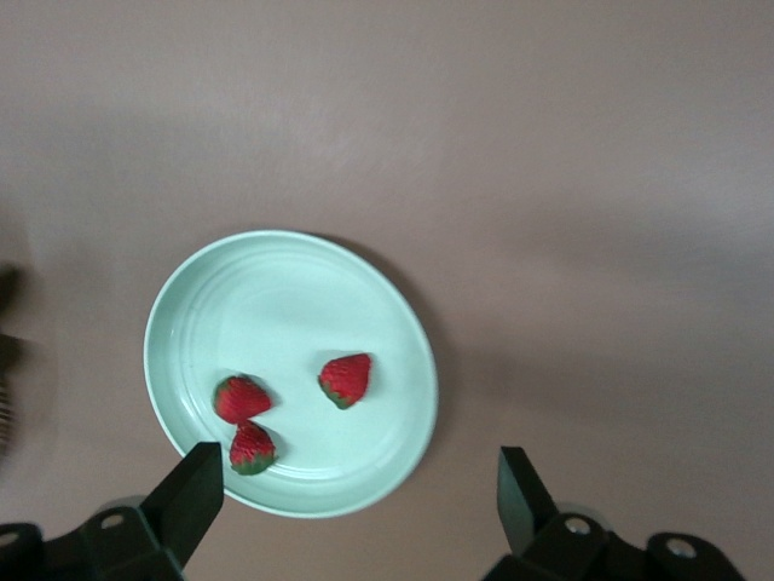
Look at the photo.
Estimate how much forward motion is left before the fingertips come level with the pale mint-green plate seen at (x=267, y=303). 15.7 cm.
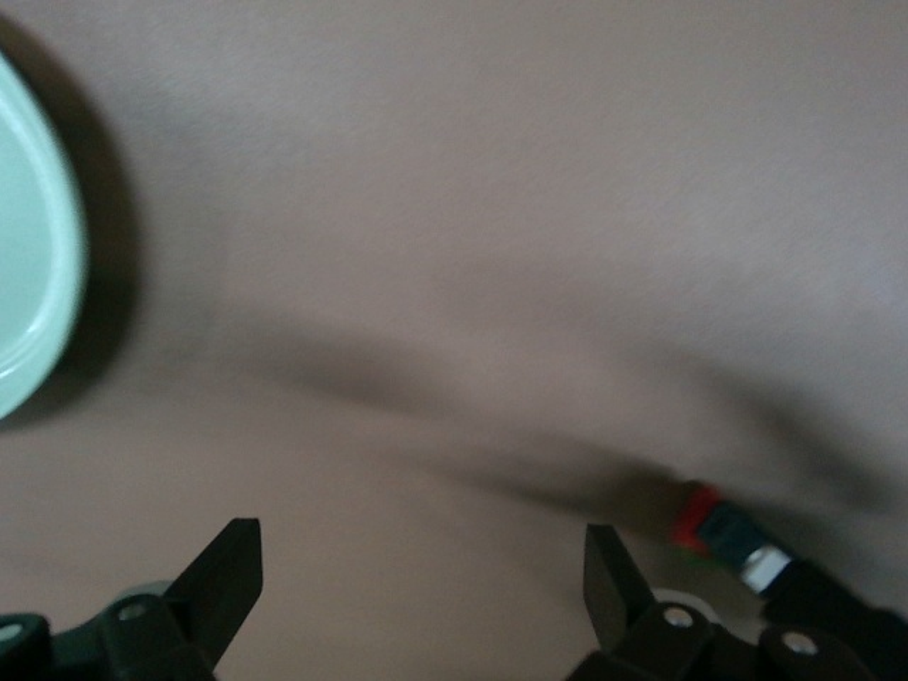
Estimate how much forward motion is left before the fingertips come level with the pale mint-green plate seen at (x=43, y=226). 7.7 cm.
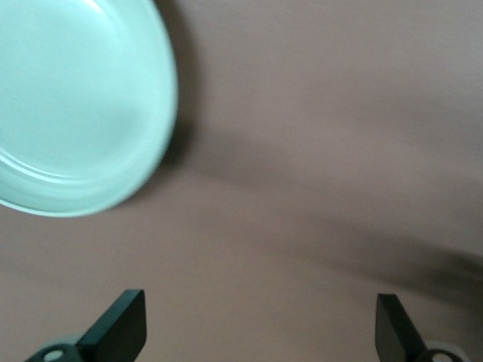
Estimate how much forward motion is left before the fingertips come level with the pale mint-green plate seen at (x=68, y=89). 11.7 cm.
